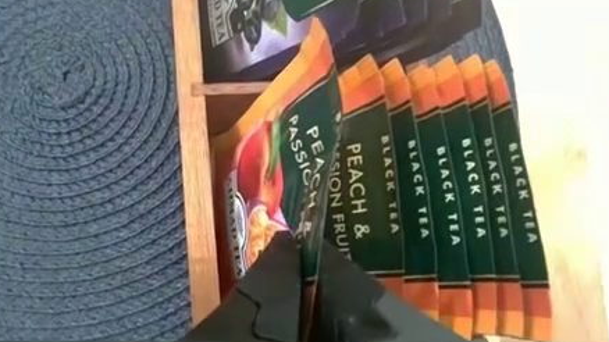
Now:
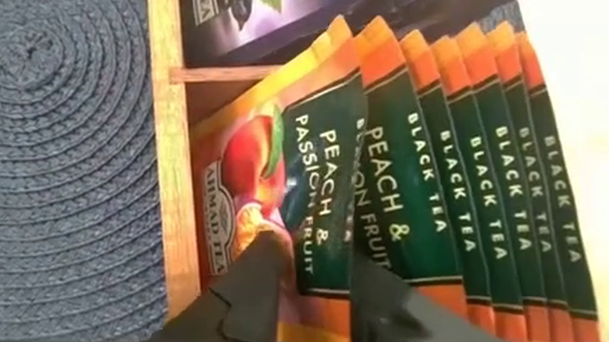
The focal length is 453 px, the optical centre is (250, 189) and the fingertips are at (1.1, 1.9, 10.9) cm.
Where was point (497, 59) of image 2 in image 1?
[465, 84]
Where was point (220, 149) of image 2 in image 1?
[236, 158]
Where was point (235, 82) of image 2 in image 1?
[248, 95]
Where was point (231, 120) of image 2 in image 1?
[244, 130]
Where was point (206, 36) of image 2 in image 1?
[222, 56]
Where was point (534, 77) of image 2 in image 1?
[499, 97]
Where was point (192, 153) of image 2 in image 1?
[213, 160]
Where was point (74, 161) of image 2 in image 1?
[102, 171]
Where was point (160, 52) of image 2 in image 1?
[184, 69]
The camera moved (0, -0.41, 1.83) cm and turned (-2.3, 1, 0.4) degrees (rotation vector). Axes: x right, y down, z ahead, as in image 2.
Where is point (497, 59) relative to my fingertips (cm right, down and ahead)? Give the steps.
Same point in image 1: (465, 84)
Lens distortion: small
With the camera's turn undone = (465, 84) rotated by (2.3, -1, -0.4) degrees = (457, 64)
Disparity in x = 457 - 497 = -40 px
Pixels from centre = 457 - 250 = 207 px
Depth = (focal length * move right - pixels from centre * move ahead) / disparity = (453 * 0 - 207 * 1.83) / (-40) = (0 - 378.81) / (-40) = -378.81 / (-40) = 9.5 cm
Right of the camera = (x - centre x) * depth / focal length = (497 - 250) * 9.5 / 453 = 5.2 cm
Down from the camera = (y - centre y) * depth / focal length = (59 - 189) * 9.5 / 453 = -2.7 cm
Offset = (right, down, depth) - fingertips = (5.2, -2.7, 9.5) - (1.1, 1.9, 10.9) = (4.1, -4.6, -1.4) cm
Between the fingers? no
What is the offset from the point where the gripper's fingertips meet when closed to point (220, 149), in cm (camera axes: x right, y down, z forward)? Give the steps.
Same point in image 1: (236, 158)
Lens distortion: small
With the camera's turn undone = (236, 158) rotated by (2.3, -1, -0.4) degrees = (228, 140)
Disparity in y = 140 - 149 = -9 px, too small to triangulate
Depth ~ 11.7 cm
Right of the camera = (x - centre x) * depth / focal length = (220 - 250) * 11.7 / 453 = -0.8 cm
Down from the camera = (y - centre y) * depth / focal length = (149 - 189) * 11.7 / 453 = -1.0 cm
Offset = (right, down, depth) - fingertips = (-0.8, -1.0, 11.7) - (1.1, 1.9, 10.9) = (-1.9, -2.9, 0.8) cm
Between the fingers? no
